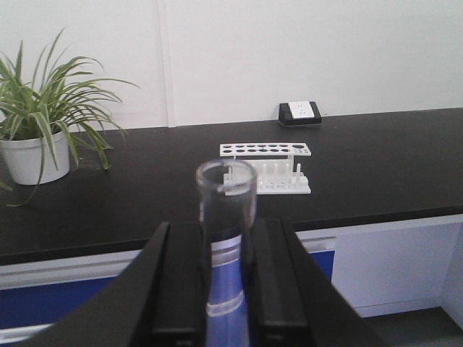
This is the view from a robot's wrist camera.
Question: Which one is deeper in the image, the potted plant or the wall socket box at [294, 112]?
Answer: wall socket box

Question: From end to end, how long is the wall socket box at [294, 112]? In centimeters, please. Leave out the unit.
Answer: 15.5

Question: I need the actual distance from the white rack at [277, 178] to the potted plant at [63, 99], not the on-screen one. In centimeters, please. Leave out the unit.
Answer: 58.6

